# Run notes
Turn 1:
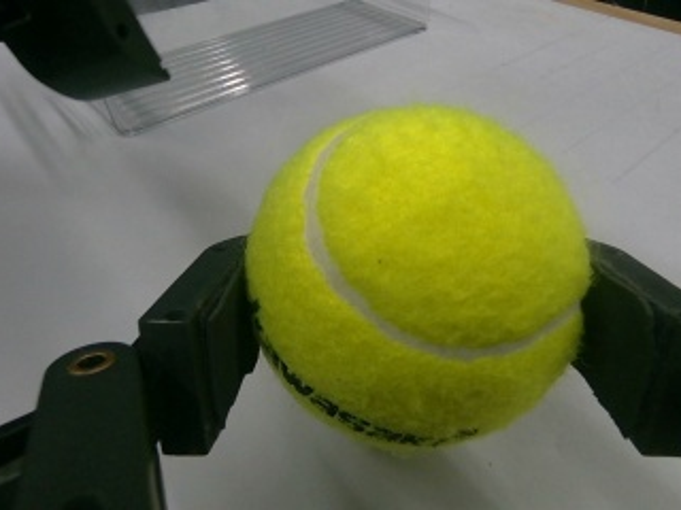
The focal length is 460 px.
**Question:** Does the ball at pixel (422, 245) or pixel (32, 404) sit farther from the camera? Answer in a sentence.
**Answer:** Measured from the camera, the farther of the ball at pixel (422, 245) and pixel (32, 404) is pixel (32, 404).

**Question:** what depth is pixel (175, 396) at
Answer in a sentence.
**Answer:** The distance from the camera to pixel (175, 396) is 7 cm.

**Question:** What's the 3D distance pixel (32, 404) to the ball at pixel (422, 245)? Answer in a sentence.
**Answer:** Taking depth into account, pixel (32, 404) and the ball at pixel (422, 245) are 14 cm apart.

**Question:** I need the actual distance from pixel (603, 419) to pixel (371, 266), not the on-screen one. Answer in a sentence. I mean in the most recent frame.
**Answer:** Pixel (371, 266) lies at a distance from pixel (603, 419) of about 12 cm.

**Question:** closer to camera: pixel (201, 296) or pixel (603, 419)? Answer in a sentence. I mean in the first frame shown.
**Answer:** Of pixel (201, 296) and pixel (603, 419), nearest the camera position is pixel (201, 296).

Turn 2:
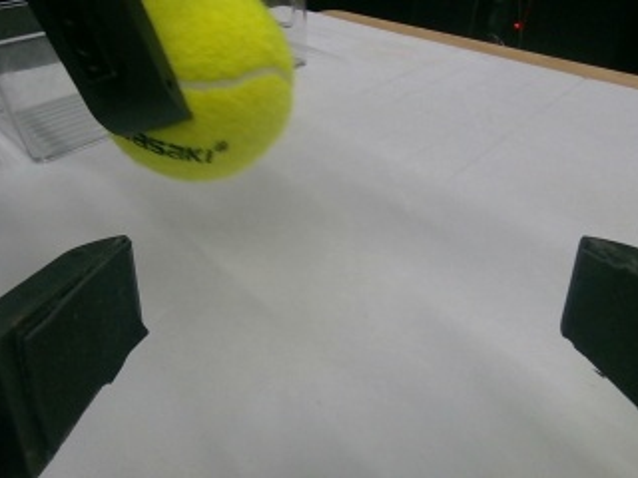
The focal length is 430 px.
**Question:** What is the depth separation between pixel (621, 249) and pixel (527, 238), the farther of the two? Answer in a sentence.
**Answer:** Subtracting the depth of pixel (621, 249) from that of pixel (527, 238) gives 13 cm.

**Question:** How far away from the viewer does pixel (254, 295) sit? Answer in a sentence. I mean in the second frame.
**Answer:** The picture puts pixel (254, 295) at a depth of 19 cm.

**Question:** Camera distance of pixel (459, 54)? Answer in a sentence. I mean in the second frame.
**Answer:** Pixel (459, 54) sits 42 cm from the camera.

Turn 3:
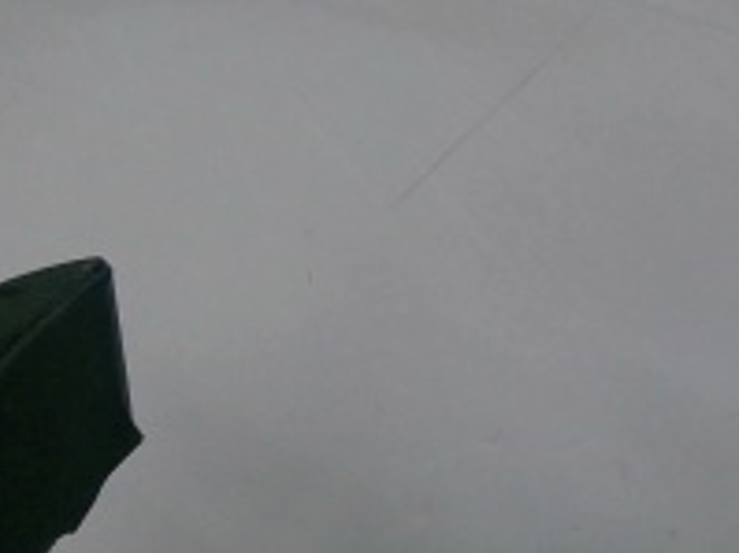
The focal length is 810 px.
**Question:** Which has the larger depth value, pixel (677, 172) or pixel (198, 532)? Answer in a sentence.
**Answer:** Given pixel (677, 172) and pixel (198, 532), the farther one from the lens is pixel (677, 172).

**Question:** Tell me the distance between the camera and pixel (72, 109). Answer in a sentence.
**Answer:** The distance from the camera to pixel (72, 109) comes out to 23 cm.

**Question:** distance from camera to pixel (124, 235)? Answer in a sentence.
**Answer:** The distance from the camera to pixel (124, 235) is 19 cm.

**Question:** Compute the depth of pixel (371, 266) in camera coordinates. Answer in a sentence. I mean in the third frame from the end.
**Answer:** Seen from the camera, pixel (371, 266) lies at a depth of 6 cm.

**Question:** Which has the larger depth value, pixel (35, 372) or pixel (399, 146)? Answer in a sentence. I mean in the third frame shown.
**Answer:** Of pixel (35, 372) and pixel (399, 146), the camera is farther from pixel (399, 146).

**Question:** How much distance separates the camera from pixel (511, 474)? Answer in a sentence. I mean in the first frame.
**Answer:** In camera coordinates, pixel (511, 474) has a depth of 12 cm.

